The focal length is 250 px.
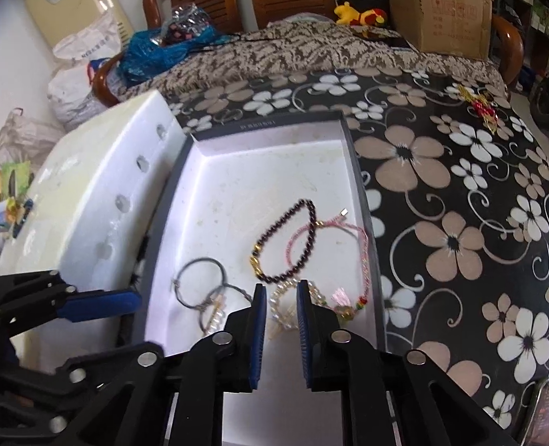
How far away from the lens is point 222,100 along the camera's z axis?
36.4 cm

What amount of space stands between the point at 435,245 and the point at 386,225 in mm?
47

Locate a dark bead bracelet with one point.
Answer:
[283,241]

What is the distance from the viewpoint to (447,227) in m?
0.175

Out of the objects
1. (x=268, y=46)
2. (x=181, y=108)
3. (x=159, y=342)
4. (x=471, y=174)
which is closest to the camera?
(x=159, y=342)

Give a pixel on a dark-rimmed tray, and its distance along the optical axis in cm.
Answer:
(283,120), 23.8 cm

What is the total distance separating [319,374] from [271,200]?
175 millimetres

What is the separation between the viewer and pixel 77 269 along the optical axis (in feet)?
0.524

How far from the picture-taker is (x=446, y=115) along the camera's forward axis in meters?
0.242

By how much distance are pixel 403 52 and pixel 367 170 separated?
63.9cm

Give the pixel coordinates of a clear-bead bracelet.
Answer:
(283,309)

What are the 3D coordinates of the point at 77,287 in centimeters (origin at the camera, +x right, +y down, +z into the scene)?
(-17.2, 5.3, 15.8)

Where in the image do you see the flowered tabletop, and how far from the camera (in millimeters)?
[462,206], 180 millimeters

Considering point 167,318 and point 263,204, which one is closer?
point 167,318

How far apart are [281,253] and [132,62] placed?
116.5 centimetres

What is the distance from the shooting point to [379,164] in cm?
22.6

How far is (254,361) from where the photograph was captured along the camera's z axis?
0.070 m

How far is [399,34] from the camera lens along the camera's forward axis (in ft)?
2.167

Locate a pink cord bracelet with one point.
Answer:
[346,246]

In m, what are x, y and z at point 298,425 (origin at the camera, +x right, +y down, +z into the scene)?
(0.015, 0.138, 0.126)

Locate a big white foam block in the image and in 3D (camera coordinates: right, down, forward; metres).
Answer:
(95,190), at (-0.164, -0.031, 0.180)

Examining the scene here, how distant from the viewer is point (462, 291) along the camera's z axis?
146 mm

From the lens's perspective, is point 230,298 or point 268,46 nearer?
point 230,298
